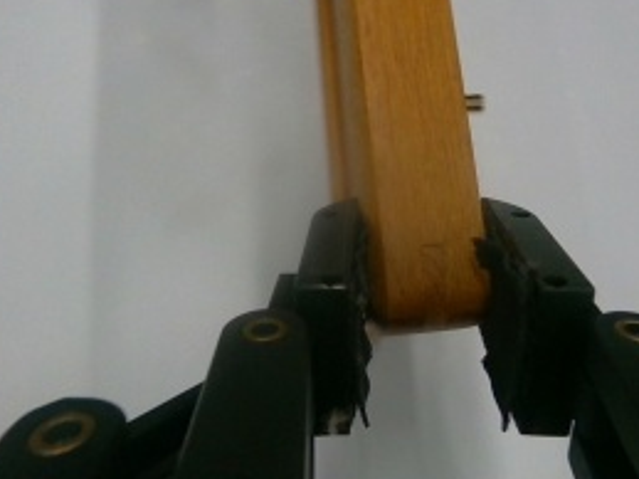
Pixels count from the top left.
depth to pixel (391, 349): 8.3 inches.
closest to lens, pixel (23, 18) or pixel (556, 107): Pixel (23, 18).
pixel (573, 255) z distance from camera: 9.7 inches.
